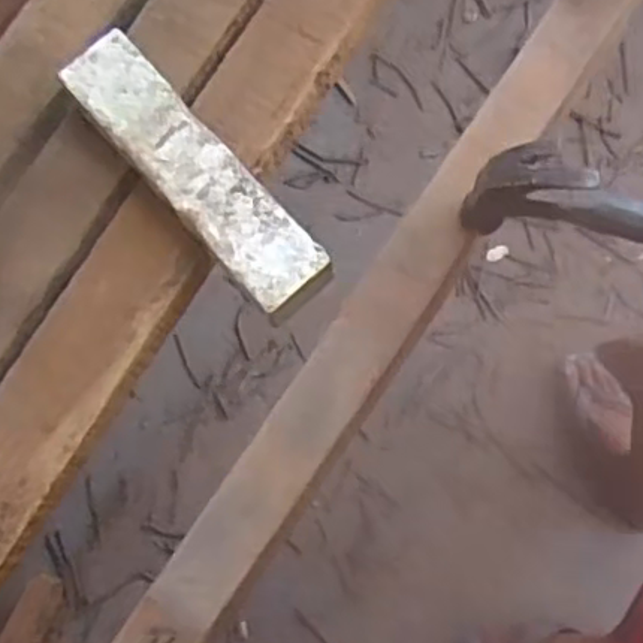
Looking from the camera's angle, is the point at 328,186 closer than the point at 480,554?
No

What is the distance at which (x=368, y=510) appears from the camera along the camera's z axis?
1.24 metres

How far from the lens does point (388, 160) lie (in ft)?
4.76

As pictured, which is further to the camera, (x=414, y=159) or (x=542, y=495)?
(x=414, y=159)

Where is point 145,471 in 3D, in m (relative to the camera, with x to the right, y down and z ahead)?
(-0.246, 0.211, 1.311)

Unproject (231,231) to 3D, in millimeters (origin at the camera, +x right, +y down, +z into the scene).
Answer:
(-52, -52, 534)

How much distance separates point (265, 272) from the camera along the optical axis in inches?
20.83

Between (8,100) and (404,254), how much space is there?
28.0 cm

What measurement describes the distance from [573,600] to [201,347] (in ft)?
1.98

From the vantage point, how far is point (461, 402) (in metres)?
1.29

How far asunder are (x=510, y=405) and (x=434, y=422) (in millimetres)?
110

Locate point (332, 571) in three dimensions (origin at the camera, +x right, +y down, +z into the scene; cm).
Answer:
(1.5, 33.0, 122.4)

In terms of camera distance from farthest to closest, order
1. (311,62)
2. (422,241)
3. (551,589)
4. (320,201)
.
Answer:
(320,201) → (551,589) → (311,62) → (422,241)

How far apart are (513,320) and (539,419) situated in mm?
142

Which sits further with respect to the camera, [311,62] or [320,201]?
[320,201]

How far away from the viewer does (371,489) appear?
125.1 cm

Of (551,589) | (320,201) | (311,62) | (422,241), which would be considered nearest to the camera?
(422,241)

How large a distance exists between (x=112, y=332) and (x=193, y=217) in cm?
8.7

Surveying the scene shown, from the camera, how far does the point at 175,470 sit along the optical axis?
1318 millimetres

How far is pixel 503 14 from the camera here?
4.802 feet

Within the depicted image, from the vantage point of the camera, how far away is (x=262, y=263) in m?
0.53

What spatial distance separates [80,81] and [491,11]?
1049mm

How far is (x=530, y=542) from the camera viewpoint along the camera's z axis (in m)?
1.24
